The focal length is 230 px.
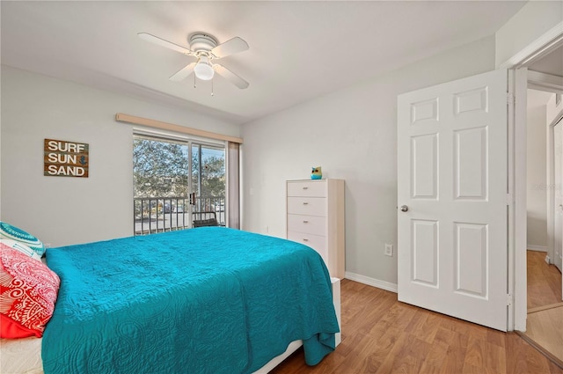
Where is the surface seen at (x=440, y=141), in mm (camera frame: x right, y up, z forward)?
(1411, 406, 2061)

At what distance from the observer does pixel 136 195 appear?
349 cm

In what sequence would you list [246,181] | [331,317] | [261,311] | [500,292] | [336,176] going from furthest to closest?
[246,181] → [336,176] → [500,292] → [331,317] → [261,311]

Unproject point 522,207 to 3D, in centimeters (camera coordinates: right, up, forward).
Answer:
(183, -15, 177)

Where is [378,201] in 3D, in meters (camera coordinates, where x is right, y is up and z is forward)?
(1.12, -0.17, 2.68)

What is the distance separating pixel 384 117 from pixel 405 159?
0.65 metres

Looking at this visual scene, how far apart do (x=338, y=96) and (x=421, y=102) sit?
1137 mm

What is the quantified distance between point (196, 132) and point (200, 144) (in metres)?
0.33

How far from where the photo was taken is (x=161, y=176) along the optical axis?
12.3ft

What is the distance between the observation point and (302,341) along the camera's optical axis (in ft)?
4.91

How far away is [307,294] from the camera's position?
1447mm

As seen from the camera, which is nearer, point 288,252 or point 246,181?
point 288,252

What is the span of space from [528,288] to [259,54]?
12.3 ft

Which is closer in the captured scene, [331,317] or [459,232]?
[331,317]

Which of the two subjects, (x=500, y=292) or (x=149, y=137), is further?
(x=149, y=137)

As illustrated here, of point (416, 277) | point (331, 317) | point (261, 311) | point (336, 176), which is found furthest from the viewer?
point (336, 176)

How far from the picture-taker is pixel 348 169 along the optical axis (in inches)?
116

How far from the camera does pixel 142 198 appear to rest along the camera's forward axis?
359 centimetres

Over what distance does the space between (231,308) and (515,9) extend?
2.77 m

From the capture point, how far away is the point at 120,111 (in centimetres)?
312

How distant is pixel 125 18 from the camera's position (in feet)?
5.77

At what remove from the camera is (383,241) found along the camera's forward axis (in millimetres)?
2645

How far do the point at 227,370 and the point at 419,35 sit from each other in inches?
107
